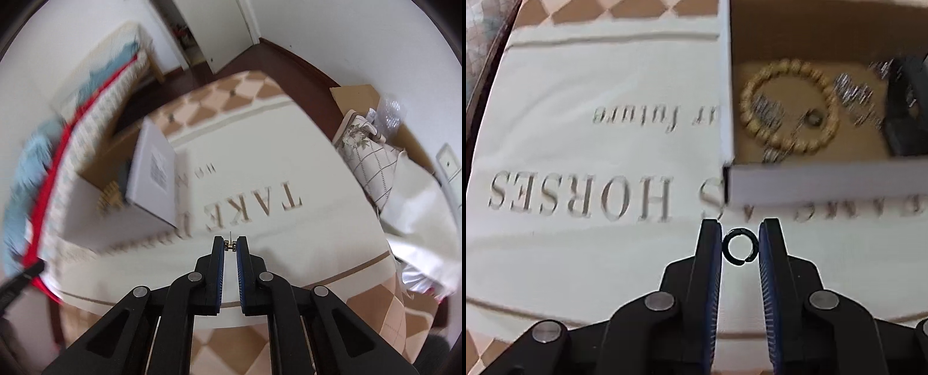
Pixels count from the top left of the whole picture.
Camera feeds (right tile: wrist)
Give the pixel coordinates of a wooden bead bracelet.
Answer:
(786, 110)

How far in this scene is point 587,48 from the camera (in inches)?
11.47

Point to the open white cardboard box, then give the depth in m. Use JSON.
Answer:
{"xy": [861, 176], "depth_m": 0.185}

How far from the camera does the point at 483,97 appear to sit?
0.369 metres

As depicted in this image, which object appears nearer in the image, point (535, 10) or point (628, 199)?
point (628, 199)

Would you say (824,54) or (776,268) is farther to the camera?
(824,54)

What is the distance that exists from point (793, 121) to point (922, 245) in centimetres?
13.0

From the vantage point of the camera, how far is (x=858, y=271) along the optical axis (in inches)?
8.60

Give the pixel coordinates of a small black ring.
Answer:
(739,245)

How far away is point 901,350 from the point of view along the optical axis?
0.064 metres

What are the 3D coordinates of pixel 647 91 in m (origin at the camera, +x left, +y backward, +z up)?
(0.039, -0.272, 0.072)

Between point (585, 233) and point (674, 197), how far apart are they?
6.5cm

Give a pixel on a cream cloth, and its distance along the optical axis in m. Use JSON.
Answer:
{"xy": [615, 266], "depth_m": 0.232}

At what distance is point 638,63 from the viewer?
0.925ft

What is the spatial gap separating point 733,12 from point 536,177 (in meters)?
0.183

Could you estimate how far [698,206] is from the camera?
241 mm

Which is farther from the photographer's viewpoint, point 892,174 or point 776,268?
point 892,174

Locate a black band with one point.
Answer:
(912,110)

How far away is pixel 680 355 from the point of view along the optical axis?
6.9 centimetres

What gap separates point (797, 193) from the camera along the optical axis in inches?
8.36

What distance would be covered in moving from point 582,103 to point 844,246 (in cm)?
21.7

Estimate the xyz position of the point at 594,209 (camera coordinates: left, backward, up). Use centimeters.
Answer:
(7.0, -24.5, -1.6)
